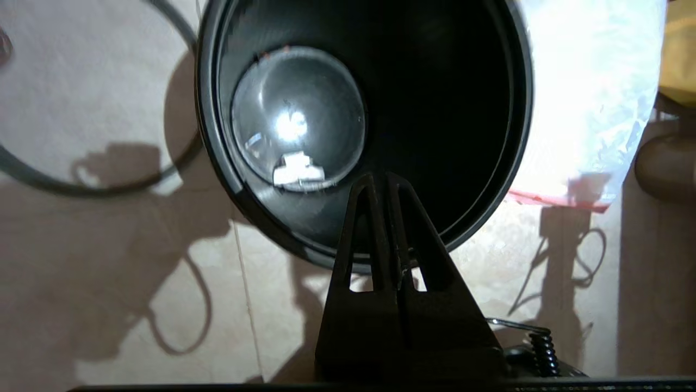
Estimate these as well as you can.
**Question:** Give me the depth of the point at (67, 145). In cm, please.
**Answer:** About 41.7 cm.

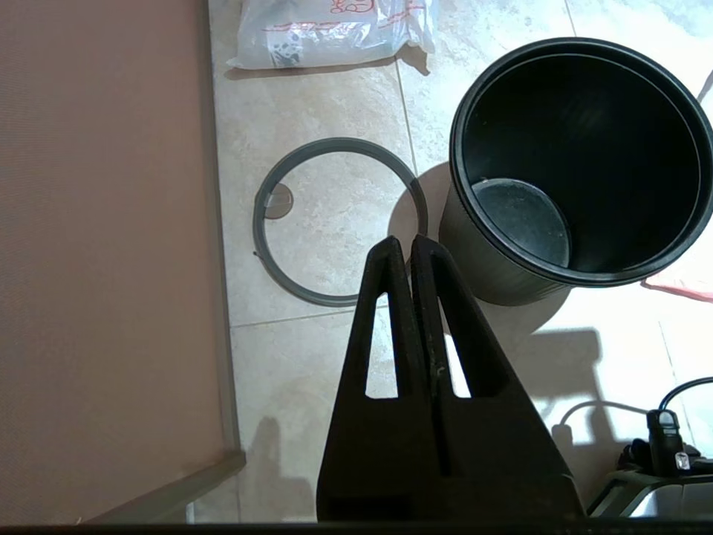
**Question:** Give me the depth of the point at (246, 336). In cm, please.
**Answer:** About 67.9 cm.

